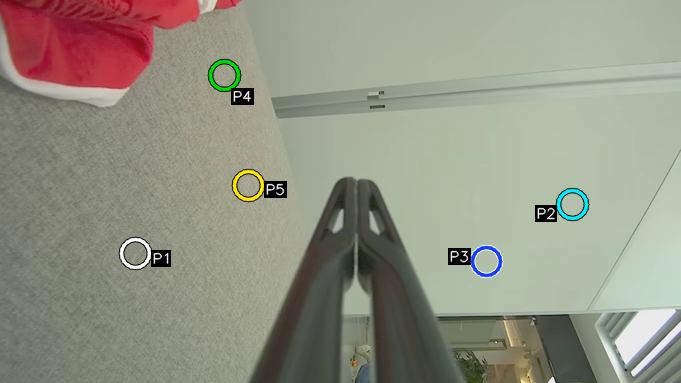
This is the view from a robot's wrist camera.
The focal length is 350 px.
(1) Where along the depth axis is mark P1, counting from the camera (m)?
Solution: 0.165
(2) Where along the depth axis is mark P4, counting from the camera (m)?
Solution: 0.246
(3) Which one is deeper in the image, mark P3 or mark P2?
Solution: mark P3
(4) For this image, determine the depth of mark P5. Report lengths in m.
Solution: 0.285
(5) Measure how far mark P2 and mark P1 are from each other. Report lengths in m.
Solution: 1.028
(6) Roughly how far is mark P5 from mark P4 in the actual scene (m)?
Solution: 0.090
